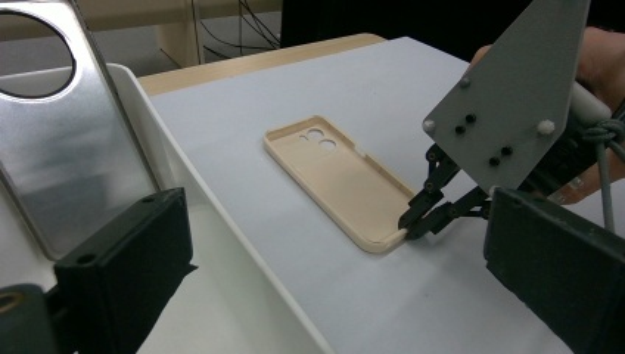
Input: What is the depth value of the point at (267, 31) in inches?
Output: approx. 71.9 inches
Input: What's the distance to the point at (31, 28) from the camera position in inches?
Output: approx. 48.2 inches
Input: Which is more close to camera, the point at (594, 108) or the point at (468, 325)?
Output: the point at (594, 108)
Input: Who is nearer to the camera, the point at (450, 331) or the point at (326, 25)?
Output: the point at (450, 331)
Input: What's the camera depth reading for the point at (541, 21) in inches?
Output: approx. 4.9 inches
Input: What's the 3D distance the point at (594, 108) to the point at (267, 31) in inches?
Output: approx. 74.6 inches
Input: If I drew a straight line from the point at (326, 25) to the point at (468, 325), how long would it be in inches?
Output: approx. 57.4 inches
